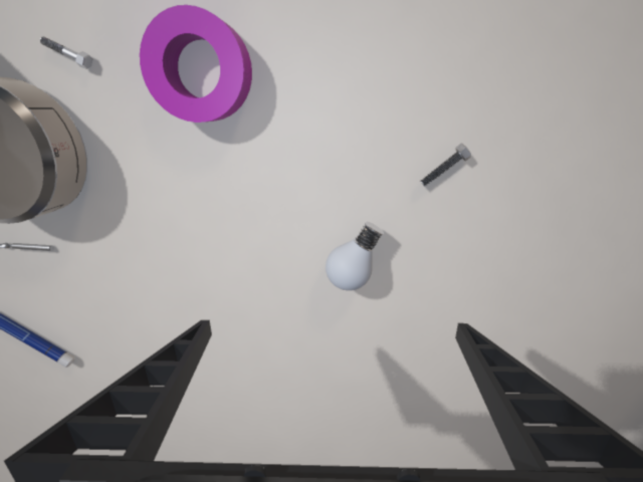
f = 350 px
Q: Give me the range from the camera to the can at (36, 154). [inches]
A: Close to 7.8 inches.
Q: Estimate the distance that separates the pen at (35, 341) and the bolt at (448, 164). [inches]
A: It comes to 13.3 inches.
Q: depth from camera for the bolt at (448, 164)
[inches]
A: Close to 8.4 inches.
Q: does the pen at (35, 341) exceed 24 inches in distance from the camera
A: no
Q: distance from the bulb at (354, 259) to the can at (36, 154) (inches)?
A: Looks like 7.5 inches.
Q: which one is more distant the spot at (419, 342) or the bulb at (354, 259)
A: The spot at (419, 342) sits farther back.
Q: Estimate how far from the lens the spot at (99, 239) is. [inches]
A: Looks like 10.0 inches.
